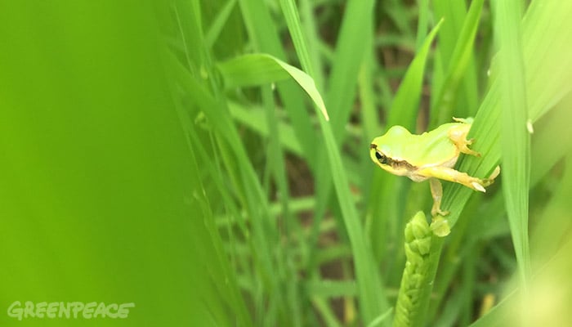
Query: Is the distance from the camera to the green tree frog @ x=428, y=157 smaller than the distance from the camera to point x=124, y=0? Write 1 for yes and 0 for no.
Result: 0
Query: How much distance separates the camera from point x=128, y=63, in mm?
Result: approx. 137 millimetres
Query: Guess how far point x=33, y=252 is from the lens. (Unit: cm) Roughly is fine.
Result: approx. 16 centimetres
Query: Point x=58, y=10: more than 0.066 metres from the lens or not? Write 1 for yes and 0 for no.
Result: 1
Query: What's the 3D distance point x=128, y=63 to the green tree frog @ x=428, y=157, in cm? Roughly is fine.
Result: approx. 8 centimetres
